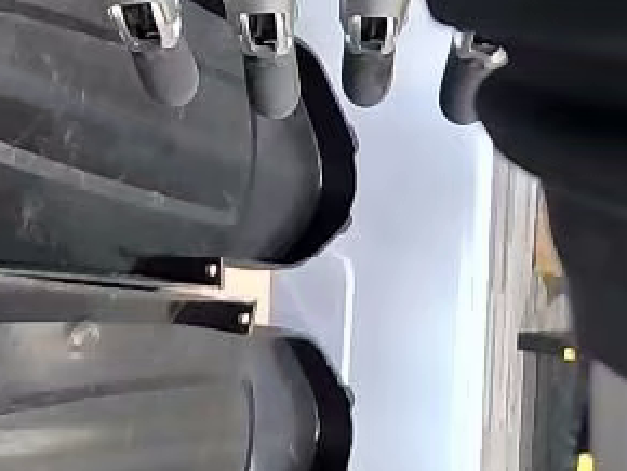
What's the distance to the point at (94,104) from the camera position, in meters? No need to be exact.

About 0.27 m.

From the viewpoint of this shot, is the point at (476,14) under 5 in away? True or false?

True.

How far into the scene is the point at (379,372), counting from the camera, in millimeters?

About 400 mm.

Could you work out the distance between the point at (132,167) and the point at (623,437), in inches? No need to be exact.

About 10 in.

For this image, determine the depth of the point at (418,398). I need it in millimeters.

About 389 mm.

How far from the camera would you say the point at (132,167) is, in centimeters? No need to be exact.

About 28 cm.

